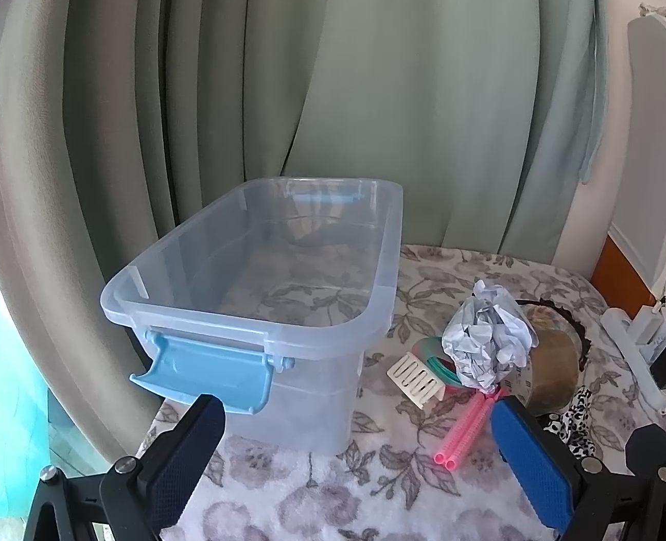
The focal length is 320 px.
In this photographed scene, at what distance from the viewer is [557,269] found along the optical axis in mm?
502

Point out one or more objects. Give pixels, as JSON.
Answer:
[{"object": "clear bin", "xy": [276, 283]}]

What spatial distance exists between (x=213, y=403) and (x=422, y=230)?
49.3 centimetres

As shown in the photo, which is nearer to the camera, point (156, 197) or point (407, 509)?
point (407, 509)

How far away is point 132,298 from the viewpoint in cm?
20.9

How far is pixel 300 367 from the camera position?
17.5 centimetres

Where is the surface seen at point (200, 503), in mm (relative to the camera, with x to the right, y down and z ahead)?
(-118, 191, 196)

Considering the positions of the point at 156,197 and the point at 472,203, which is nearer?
the point at 156,197

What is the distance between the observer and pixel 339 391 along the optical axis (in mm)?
189

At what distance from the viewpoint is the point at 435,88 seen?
39.4cm

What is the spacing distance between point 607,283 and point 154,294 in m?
0.666

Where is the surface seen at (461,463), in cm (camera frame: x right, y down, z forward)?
(11.2, 16.7, 22.2)

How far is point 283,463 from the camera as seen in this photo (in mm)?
236

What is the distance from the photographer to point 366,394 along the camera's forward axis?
0.980 ft

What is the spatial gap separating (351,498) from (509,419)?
18.7cm

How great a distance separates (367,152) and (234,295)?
0.288 m

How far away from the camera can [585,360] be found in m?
0.301

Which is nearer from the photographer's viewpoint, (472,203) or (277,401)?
(277,401)
